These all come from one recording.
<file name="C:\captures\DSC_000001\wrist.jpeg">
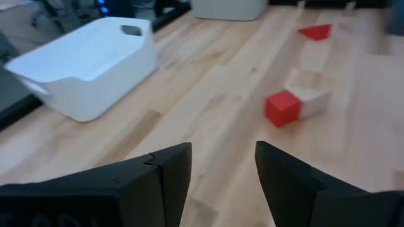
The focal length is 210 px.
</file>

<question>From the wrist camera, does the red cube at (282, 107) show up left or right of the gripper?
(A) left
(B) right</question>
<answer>(B) right</answer>
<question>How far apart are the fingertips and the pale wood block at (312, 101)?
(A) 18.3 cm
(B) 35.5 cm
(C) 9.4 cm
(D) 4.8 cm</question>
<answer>(A) 18.3 cm</answer>
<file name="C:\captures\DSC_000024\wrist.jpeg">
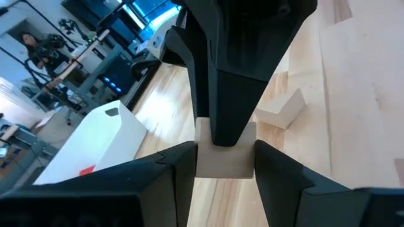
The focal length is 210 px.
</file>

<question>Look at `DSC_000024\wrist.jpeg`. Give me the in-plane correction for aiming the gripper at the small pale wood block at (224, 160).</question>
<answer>Right by 0.0 cm and down by 0.1 cm</answer>
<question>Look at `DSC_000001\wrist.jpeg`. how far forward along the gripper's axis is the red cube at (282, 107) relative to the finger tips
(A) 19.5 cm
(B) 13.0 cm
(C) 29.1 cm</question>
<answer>(B) 13.0 cm</answer>
